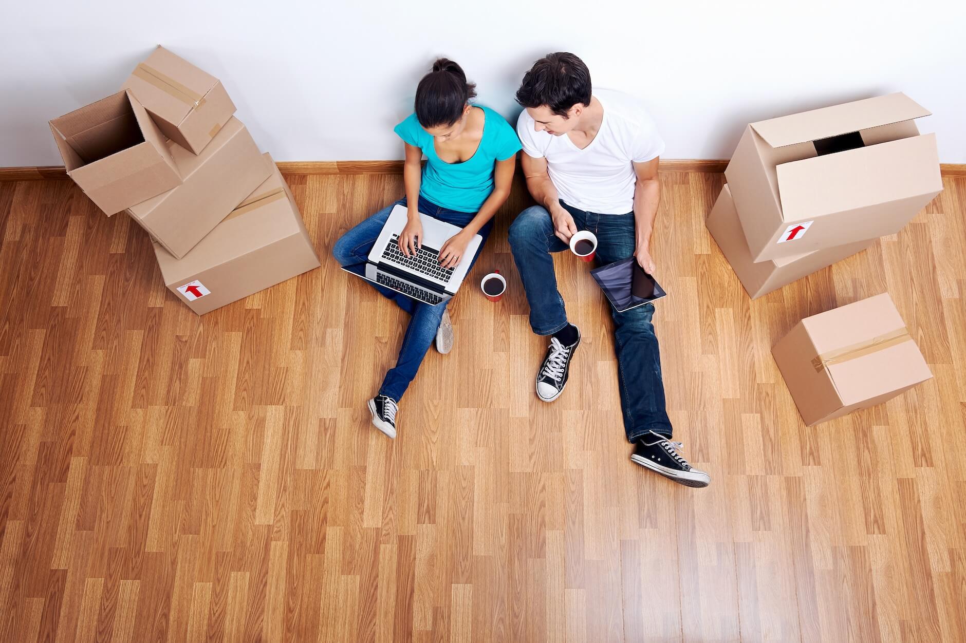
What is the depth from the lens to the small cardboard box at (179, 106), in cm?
171.9
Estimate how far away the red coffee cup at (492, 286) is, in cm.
204.9
